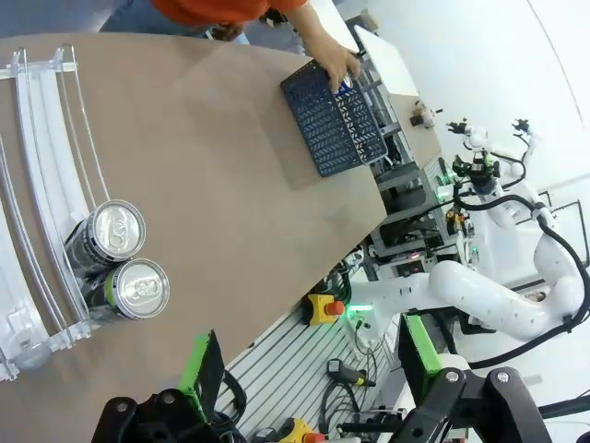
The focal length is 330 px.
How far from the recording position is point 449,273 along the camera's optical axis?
811 mm

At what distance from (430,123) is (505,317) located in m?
2.339

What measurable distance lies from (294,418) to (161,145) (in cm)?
65.3

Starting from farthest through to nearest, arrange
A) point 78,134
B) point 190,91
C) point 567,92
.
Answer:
point 567,92 > point 190,91 > point 78,134

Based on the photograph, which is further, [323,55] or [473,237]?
[473,237]

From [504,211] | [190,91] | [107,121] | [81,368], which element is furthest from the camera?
[504,211]

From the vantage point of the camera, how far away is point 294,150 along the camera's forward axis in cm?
78.4

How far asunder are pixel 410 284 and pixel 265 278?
499 mm

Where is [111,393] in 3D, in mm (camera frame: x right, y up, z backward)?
(-238, -193, -339)

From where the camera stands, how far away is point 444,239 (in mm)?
2547

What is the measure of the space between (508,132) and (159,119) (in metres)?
4.434

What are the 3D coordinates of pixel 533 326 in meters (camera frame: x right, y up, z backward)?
(0.588, -0.221, -0.684)

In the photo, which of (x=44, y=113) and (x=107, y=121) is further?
(x=107, y=121)

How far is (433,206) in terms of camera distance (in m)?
2.387

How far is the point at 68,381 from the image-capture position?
0.300m

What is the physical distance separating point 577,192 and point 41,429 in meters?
4.941

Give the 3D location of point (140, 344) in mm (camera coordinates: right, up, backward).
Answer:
(-213, -140, -392)

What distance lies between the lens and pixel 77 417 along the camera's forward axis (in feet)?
0.960

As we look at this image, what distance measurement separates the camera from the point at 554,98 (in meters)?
3.080

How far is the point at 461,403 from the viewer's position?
9.2 centimetres

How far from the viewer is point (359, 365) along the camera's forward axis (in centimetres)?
102.4

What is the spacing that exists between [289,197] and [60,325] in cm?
52.2

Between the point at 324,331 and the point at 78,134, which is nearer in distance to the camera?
the point at 78,134
